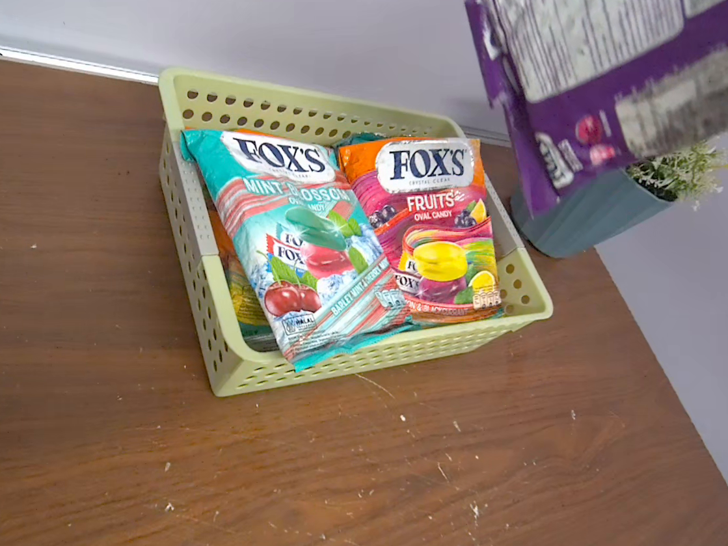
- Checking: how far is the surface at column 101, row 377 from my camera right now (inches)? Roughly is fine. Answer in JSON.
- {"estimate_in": 10}
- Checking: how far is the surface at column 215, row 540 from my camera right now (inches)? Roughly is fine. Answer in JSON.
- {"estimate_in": 10}
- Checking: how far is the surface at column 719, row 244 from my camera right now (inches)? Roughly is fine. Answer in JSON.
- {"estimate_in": 26}
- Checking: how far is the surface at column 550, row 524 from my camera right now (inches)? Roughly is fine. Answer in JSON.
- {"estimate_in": 16}
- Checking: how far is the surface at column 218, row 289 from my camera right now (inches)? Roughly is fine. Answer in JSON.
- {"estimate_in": 10}
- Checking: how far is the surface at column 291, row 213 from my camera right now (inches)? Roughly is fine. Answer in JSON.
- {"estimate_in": 11}
